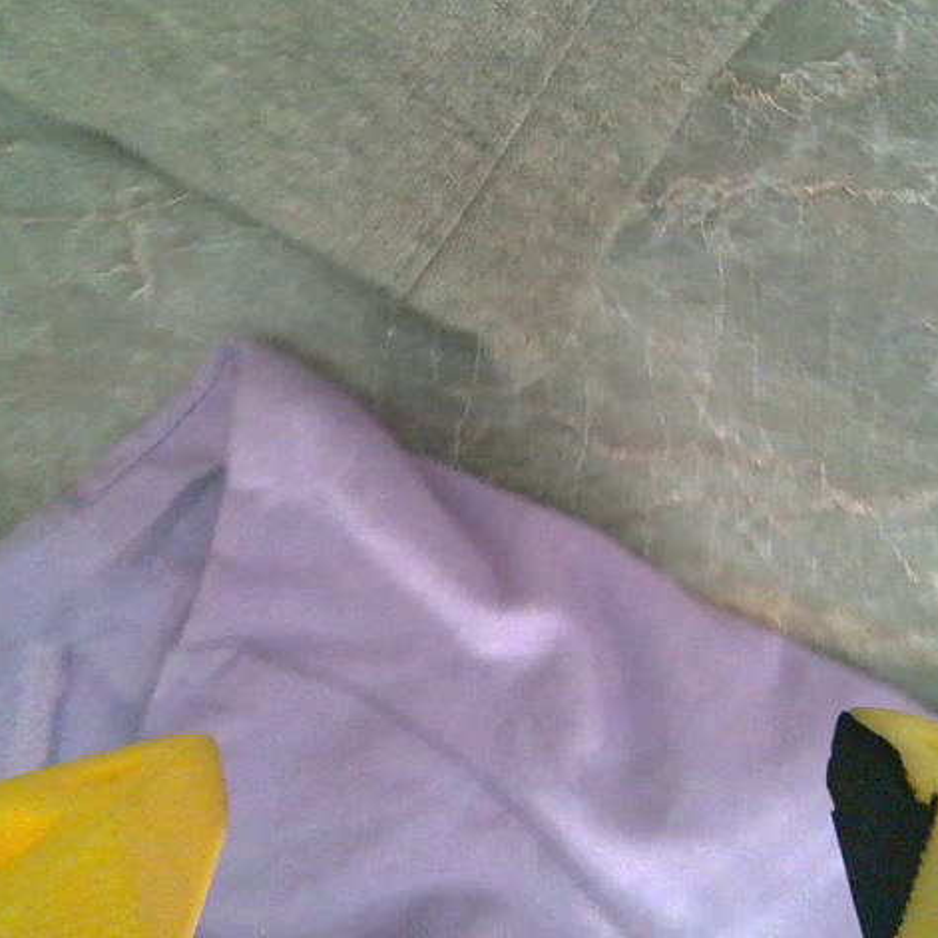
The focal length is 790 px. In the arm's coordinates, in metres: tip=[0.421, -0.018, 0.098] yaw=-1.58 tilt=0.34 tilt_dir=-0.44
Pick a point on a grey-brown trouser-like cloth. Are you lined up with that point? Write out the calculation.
Grey-brown trouser-like cloth: at (345, 102)
Where the gripper would land: (477, 587)
Offset right in the image ~ -0.020 m
Offset up in the image ~ 0.083 m
Image right, in the arm's axes = (cos(yaw), sin(yaw)) = (cos(-1.58), sin(-1.58)) = (-0.009, -1.000)
Image up, in the arm's axes = (-sin(yaw), cos(yaw)) = (1.000, -0.009)
Move = offset right * image right + offset up * image up = -0.020 * (-0.009, -1.000) + 0.083 * (1.000, -0.009) = (0.083, 0.019) m
Goal = tip + move = (0.421, -0.018) + (0.083, 0.019) = (0.504, 0.001) m
Length of the move = sqrt(0.083**2 + 0.019**2) = 0.085 m
Lined up (within 0.02 m)? 0.085 >= 0.02, so no
